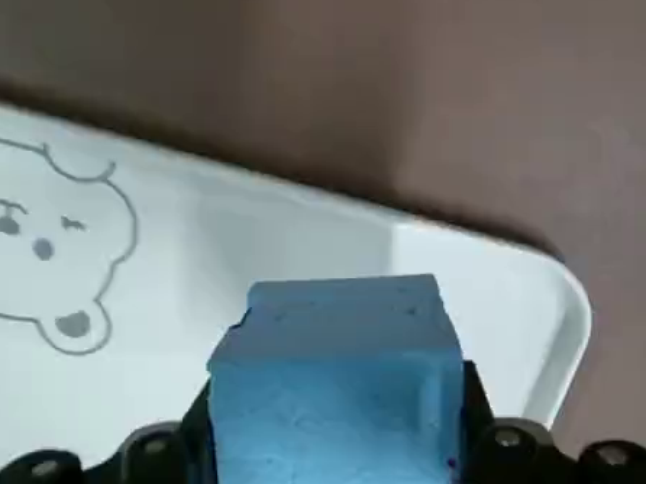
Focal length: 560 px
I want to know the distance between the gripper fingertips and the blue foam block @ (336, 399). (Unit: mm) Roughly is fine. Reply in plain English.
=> Distance is 39 mm.
